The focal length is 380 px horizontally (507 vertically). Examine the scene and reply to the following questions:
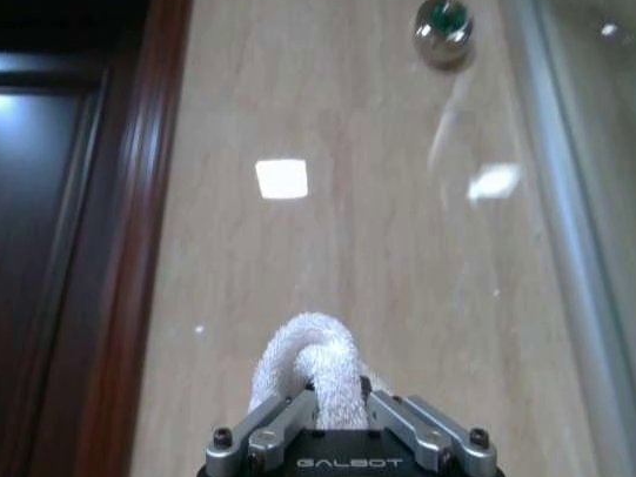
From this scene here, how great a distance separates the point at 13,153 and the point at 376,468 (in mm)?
752

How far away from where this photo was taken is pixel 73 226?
58.8 centimetres

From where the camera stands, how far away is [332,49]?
0.603 meters

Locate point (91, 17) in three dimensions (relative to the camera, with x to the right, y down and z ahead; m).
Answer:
(-0.406, -0.297, 0.692)

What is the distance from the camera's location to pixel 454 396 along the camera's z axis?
43.8 cm

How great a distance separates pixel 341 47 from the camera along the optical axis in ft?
1.980

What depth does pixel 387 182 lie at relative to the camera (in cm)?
52.9

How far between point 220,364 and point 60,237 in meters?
0.327

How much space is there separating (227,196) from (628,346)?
0.509 meters

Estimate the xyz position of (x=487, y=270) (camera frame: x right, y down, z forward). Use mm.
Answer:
(217, 31, 486)

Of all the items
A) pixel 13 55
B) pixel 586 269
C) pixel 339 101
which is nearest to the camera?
pixel 586 269

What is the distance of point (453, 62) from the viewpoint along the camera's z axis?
0.582 metres

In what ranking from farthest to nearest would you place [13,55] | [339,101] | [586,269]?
[13,55], [339,101], [586,269]

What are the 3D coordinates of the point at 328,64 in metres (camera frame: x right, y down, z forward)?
(0.016, -0.200, 0.594)

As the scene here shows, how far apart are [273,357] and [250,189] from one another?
0.364 meters

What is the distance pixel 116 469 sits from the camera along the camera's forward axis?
40.5cm

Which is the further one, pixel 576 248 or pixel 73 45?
pixel 73 45

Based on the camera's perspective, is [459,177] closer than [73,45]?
Yes

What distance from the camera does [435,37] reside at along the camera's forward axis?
56.6 centimetres

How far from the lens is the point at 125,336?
0.449 metres

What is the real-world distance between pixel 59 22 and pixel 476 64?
28.29 inches

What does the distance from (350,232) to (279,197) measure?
0.105 meters

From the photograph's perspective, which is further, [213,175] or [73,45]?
[73,45]
